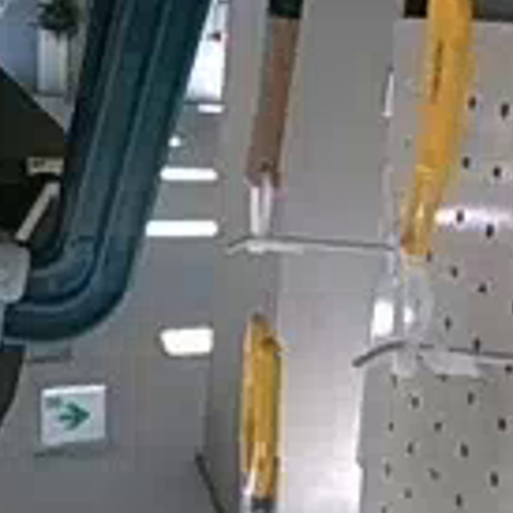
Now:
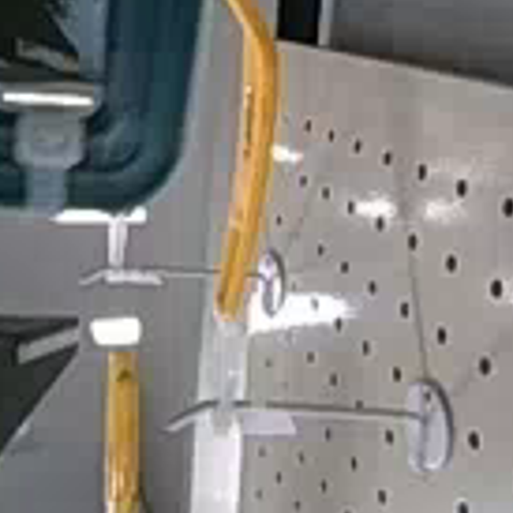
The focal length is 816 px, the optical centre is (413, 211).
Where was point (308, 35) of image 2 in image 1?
hidden
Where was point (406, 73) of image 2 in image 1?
out of view
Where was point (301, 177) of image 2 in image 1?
hidden
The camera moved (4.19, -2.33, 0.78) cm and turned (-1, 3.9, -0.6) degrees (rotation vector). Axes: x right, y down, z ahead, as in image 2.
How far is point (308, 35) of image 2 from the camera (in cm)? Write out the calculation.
In image 1: hidden, so can't triangulate
Depth by eye ≈ 46.7 cm
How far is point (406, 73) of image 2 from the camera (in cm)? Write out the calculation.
In image 1: out of view, so can't triangulate
Depth by eye ≈ 33.4 cm
